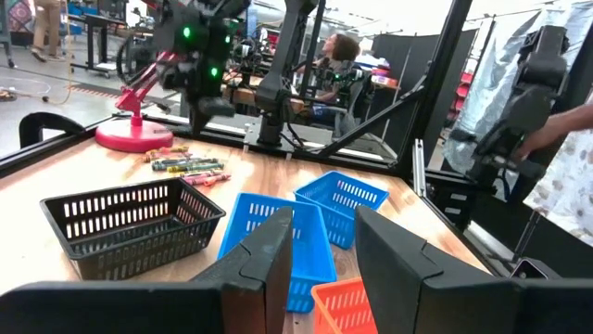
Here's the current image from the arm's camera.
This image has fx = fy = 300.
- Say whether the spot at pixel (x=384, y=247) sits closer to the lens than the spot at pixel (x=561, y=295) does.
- no
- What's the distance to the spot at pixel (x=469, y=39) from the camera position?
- 2.854 m
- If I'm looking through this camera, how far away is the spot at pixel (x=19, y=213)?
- 0.358 m
